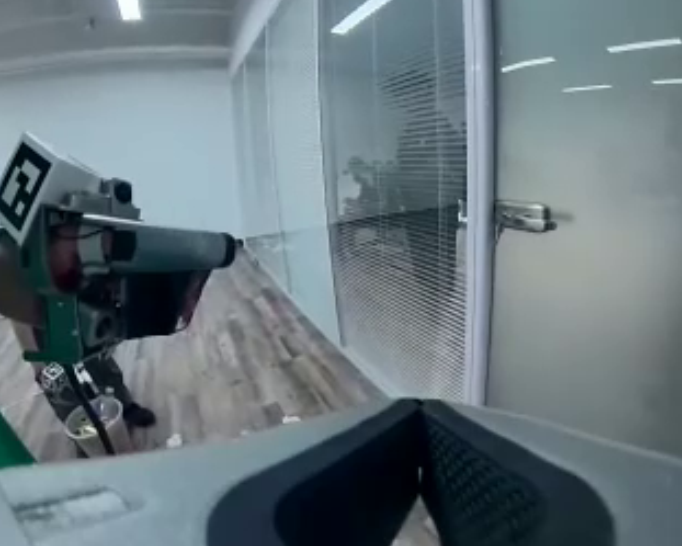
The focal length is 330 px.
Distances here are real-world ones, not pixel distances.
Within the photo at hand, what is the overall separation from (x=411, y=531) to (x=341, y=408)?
0.753 metres

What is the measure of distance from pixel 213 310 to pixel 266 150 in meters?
1.511

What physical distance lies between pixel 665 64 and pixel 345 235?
1.536m

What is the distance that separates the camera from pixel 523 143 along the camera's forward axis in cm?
72.7

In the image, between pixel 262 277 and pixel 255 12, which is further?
pixel 262 277

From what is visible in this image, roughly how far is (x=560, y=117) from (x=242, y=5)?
13.367ft

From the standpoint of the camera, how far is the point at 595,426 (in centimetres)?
70.7

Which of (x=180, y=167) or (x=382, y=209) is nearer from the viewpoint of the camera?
(x=382, y=209)

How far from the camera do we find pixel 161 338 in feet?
8.533

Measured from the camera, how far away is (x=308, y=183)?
2094 mm

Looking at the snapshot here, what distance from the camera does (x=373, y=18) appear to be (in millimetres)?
1120

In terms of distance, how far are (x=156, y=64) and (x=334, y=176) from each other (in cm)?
390.8

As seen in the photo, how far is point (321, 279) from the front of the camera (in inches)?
88.00

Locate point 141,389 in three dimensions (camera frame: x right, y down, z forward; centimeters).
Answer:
(-125.1, 72.7, 198.0)

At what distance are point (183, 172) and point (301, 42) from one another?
126.74 inches

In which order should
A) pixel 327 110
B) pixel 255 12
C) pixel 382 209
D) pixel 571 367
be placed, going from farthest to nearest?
1. pixel 255 12
2. pixel 327 110
3. pixel 382 209
4. pixel 571 367

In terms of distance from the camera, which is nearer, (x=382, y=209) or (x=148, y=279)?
(x=148, y=279)

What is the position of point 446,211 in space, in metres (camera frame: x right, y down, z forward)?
(0.338, -0.198, 1.022)

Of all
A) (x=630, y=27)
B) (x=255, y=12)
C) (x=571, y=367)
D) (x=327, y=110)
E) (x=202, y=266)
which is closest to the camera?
(x=202, y=266)

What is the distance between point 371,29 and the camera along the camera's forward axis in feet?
3.786

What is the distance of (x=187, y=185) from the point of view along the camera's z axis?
446.7cm

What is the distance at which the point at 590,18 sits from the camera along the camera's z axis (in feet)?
1.502

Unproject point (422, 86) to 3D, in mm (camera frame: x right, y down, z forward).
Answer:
(252, -625, 977)
